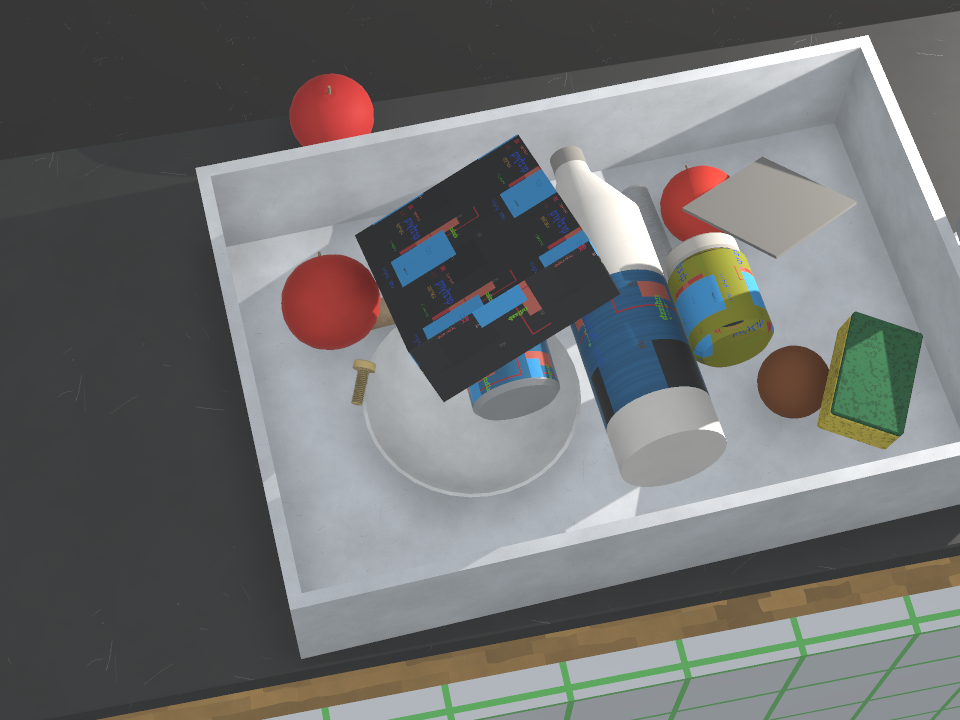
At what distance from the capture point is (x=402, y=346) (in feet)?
5.006

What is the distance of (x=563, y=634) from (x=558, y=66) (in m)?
0.698

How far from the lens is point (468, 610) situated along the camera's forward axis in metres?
1.428

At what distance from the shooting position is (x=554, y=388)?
4.748ft

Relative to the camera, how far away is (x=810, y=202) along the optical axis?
60.06 inches

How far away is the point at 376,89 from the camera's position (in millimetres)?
2174

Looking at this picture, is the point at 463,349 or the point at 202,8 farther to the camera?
the point at 202,8

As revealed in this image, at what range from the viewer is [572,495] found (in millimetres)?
1497

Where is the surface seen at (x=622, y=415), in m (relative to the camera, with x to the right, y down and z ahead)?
(0.112, 0.044, 1.408)

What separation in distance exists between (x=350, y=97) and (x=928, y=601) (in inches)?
33.60

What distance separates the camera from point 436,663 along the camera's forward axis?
7.051ft

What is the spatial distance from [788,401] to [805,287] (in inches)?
5.77

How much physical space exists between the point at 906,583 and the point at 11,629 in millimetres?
1190

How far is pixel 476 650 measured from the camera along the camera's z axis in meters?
2.157

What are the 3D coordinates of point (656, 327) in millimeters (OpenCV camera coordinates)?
(142, -26, 1433)

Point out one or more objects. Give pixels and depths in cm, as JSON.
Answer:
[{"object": "jar", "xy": [717, 300], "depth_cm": 141.9}, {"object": "bolt", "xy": [361, 379], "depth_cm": 148.4}]

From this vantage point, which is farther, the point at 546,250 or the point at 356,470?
the point at 356,470

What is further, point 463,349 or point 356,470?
point 356,470
